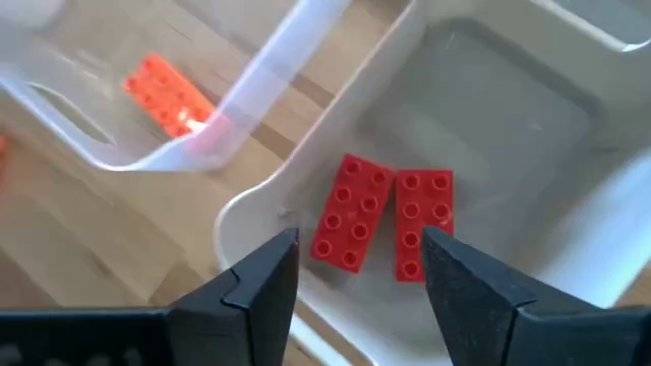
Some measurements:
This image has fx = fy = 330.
[request] I'd like the distance from the camera to the point at <141, 188>. Answer in inches.
[reply] The camera is 9.2 inches from the point at <141, 188>.
[request] How far does the point at <473, 337> sit from the orange block at <168, 94>, in inches?
[reply] Around 8.4 inches.
[request] How far is the orange block at <168, 94> from where the picture was taken, in inches?
[reply] Maybe 8.3 inches.
[request] How far apart are the point at <141, 188> and the point at <16, 73> in real space, point to point, in inches?
[reply] Somewhere around 5.5 inches.
[request] distance camera the point at <16, 73>
Answer in inches.
[reply] I'd say 9.9 inches.
[request] In this picture, how far from the camera is the point at <139, 320>, in inches?
[reply] About 1.4 inches.
[request] Depth estimate for the point at <568, 23>, please. Answer in inches.
[reply] Somewhere near 6.3 inches.
